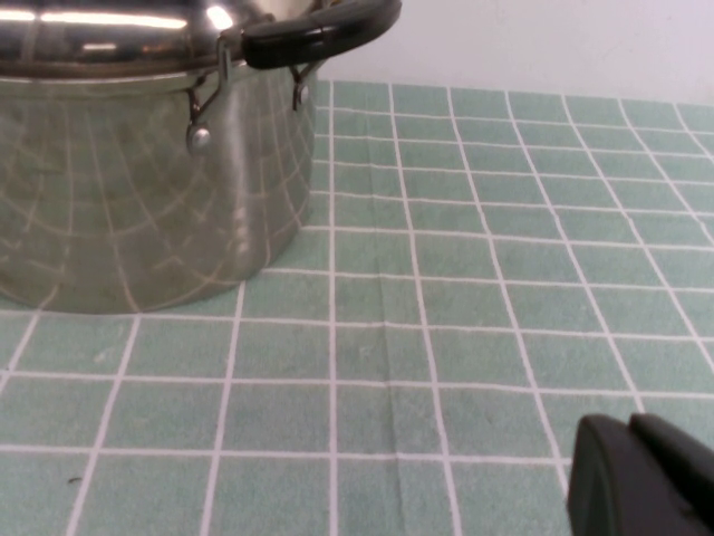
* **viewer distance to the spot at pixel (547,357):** 36.6 cm
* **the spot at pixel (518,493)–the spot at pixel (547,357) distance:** 9.0 cm
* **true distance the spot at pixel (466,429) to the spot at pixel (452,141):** 28.4 cm
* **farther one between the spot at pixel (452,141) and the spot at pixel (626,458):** the spot at pixel (452,141)
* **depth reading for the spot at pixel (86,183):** 29.6 cm
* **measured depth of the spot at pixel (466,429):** 32.2 cm
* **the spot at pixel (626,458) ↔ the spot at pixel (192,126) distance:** 24.8 cm
